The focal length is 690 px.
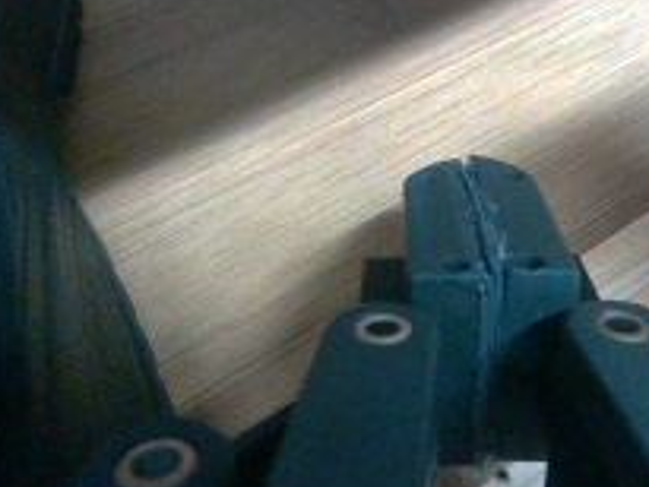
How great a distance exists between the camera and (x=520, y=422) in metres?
0.082

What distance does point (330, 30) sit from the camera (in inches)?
5.83

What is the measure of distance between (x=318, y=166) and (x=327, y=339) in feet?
0.210

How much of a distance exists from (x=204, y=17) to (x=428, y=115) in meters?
0.057

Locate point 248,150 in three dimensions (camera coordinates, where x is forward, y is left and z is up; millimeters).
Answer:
(134, 14, 18)

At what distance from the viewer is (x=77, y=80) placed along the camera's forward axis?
148 mm

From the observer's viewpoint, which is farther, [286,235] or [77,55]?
[77,55]

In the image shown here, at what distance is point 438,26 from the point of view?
0.478 feet

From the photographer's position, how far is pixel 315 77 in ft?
0.466

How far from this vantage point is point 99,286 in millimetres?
116

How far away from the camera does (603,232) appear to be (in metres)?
0.118

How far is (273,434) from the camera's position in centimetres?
6.5

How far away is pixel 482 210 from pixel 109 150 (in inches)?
3.22

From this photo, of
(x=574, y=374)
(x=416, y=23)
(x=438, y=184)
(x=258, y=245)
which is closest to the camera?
(x=574, y=374)

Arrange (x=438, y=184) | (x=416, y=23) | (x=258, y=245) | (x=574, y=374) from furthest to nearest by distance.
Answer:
(x=416, y=23) > (x=258, y=245) > (x=438, y=184) > (x=574, y=374)

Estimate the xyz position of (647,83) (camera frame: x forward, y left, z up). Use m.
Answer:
(0.132, -0.066, 0.033)

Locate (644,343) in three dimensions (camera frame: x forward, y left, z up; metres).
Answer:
(0.067, -0.032, -0.010)

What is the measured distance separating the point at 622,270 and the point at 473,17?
0.221ft

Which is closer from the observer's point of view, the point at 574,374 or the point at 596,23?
the point at 574,374

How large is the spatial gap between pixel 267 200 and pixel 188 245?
0.016m

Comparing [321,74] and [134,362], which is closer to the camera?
[134,362]

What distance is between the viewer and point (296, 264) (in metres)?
0.121
